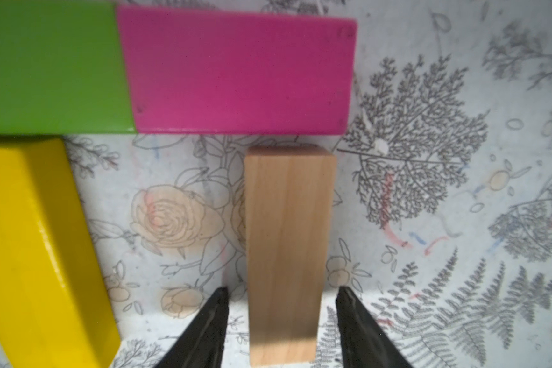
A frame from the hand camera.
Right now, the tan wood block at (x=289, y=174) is 5.8 centimetres from the gripper tips.
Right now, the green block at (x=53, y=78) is 10.2 centimetres from the gripper tips.
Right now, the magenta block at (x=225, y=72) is 8.7 centimetres from the gripper tips.
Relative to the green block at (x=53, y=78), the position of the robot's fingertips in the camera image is lower.
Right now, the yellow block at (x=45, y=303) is 8.8 centimetres from the gripper tips.
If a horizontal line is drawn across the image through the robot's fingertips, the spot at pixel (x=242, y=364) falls below it.
